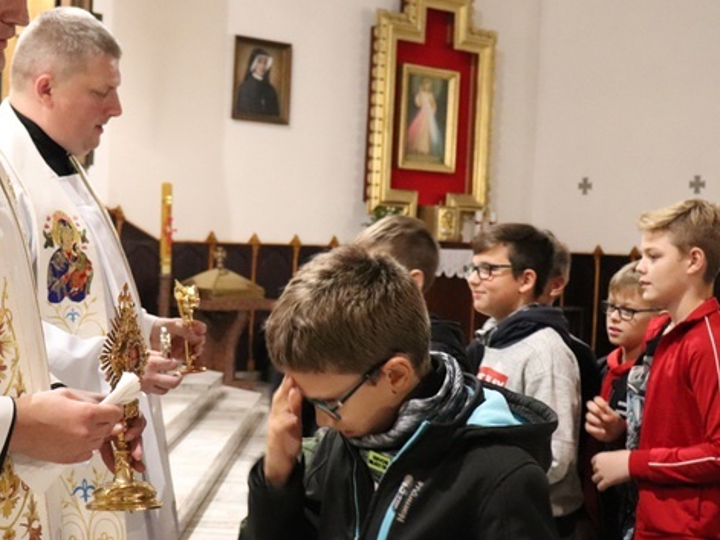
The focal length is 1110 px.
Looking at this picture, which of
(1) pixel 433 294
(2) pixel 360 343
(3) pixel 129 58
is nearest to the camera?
(2) pixel 360 343

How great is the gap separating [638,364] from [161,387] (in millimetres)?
1534

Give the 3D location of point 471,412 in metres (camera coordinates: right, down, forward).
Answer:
(0.15, 0.20, 1.54)

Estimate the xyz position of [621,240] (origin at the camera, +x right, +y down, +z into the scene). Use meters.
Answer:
(2.85, -0.32, 12.36)

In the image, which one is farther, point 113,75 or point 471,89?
point 471,89

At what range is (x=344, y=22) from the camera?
36.4ft

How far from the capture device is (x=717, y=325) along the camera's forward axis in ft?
9.61

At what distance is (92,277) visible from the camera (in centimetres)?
254

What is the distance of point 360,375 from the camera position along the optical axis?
1519 millimetres

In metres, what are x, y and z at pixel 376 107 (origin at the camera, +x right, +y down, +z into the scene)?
(0.17, -1.63, 11.22)

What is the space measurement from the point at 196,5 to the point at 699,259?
25.7 ft

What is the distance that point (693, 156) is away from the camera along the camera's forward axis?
12266 mm

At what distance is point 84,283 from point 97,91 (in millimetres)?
440

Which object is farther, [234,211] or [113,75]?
[234,211]

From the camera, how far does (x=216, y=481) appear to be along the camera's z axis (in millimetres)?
5941

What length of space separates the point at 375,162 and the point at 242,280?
2667mm

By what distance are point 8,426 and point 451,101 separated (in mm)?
10702

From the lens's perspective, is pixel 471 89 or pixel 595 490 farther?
pixel 471 89

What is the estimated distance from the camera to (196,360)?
260 centimetres

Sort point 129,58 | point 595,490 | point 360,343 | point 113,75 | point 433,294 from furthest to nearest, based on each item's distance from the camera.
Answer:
point 433,294 > point 129,58 > point 595,490 > point 113,75 > point 360,343

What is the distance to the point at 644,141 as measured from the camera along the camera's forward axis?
40.8 feet

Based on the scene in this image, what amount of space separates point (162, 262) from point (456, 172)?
466cm

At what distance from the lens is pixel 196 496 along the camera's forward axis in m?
5.28
